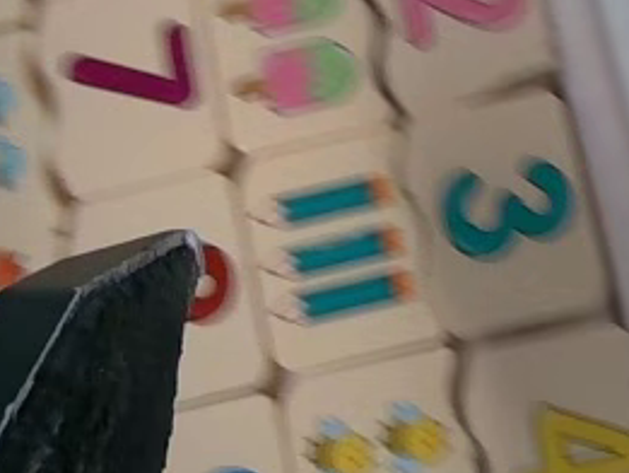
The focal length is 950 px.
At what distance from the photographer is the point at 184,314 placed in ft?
0.344

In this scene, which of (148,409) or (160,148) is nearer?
(148,409)

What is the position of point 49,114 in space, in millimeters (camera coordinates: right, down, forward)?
(-44, -20, 160)

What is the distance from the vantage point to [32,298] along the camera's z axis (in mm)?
78

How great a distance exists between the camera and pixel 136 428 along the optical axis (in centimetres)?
8.7

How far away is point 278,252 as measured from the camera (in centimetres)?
15.2

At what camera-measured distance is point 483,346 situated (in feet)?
0.478

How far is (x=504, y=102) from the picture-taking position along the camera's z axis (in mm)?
151

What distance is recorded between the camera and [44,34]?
16.3 centimetres

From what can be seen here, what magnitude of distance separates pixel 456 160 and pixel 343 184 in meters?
0.019

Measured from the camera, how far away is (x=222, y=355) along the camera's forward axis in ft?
0.493

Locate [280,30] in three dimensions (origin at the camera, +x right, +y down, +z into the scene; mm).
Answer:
(-6, -34, 157)

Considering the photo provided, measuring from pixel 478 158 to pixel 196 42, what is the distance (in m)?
0.051

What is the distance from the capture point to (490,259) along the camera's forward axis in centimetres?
14.7

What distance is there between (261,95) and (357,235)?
0.028 m

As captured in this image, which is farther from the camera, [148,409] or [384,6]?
[384,6]

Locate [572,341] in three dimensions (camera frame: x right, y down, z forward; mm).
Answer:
(40, 16, 144)

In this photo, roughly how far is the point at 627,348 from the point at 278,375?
0.055 meters

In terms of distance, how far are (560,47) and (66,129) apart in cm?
8.3

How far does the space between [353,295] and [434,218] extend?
0.058 ft
